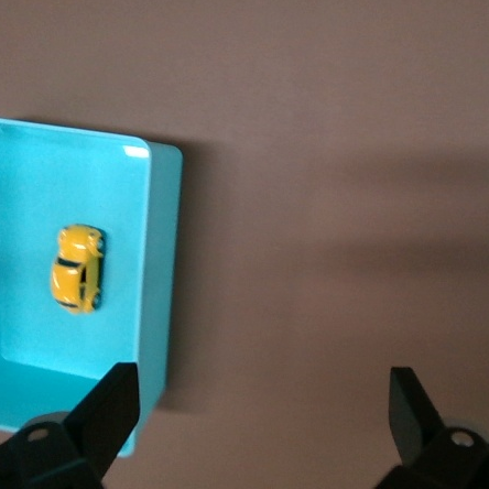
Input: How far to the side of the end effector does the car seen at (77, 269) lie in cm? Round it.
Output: left by 23 centimetres
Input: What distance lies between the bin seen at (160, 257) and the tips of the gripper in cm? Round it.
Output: 30 centimetres
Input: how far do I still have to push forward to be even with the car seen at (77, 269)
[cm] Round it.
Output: 30 centimetres
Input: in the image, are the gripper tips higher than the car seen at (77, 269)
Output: no
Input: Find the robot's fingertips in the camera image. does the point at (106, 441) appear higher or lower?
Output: lower
